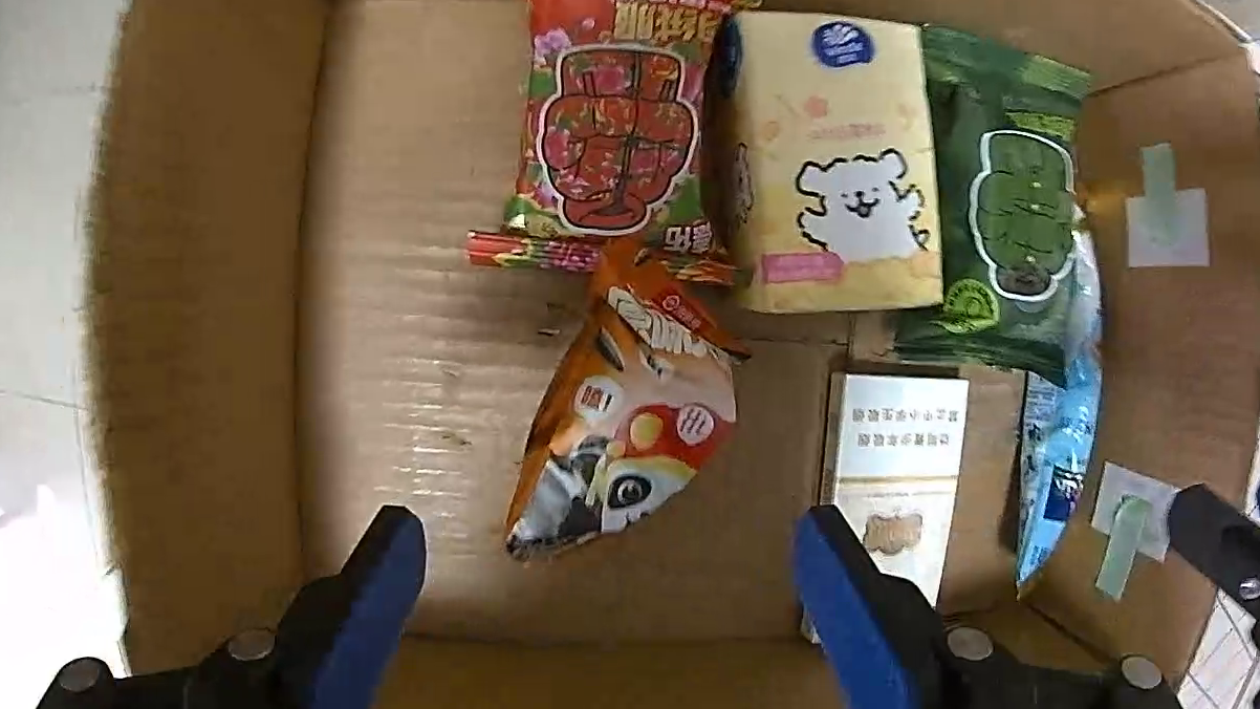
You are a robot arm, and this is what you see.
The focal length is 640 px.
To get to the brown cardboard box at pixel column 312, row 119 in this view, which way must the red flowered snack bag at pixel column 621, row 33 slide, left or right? left
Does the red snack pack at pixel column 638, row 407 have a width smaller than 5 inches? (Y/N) Y.
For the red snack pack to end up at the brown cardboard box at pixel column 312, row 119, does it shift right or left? left
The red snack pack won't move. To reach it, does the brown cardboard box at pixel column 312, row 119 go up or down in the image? down
